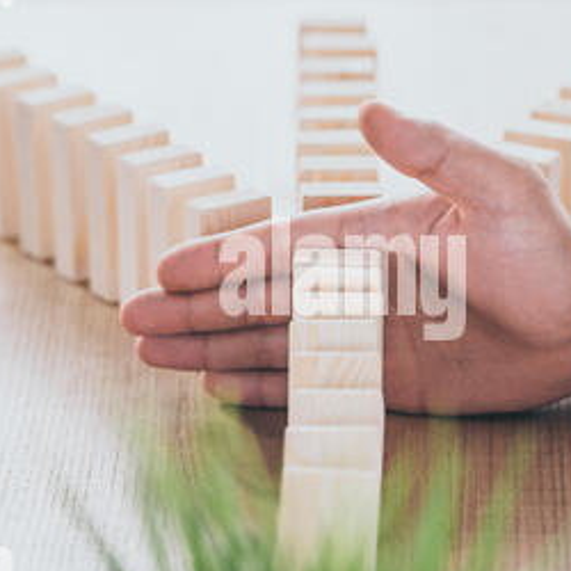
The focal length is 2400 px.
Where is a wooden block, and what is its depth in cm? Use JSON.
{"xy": [108, 197], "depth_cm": 101.2}
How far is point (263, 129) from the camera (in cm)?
116.9
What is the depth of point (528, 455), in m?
0.883
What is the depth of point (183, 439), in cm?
89.9
